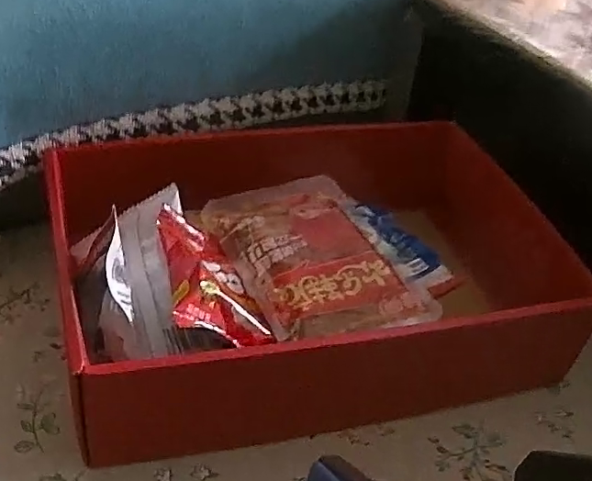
Query: How far from the camera would you say the point at [557, 427] is? A rough figure will do.
Result: Approx. 13 inches
Query: How much distance lies between the point at [541, 331] and the point at [499, 296], point to point? A rough figure will do.
Result: Approx. 4 inches
Query: Say the depth of the point at [499, 296]. A rough figure will do.
Result: Approx. 17 inches
Query: Not the pixel distance, the real one: how far is the point at [303, 124] from the point at [260, 308]? A rough figure will do.
Result: Approx. 9 inches
Query: Does the point at [303, 124] or the point at [541, 331] sit farther from the camera?
Result: The point at [303, 124]
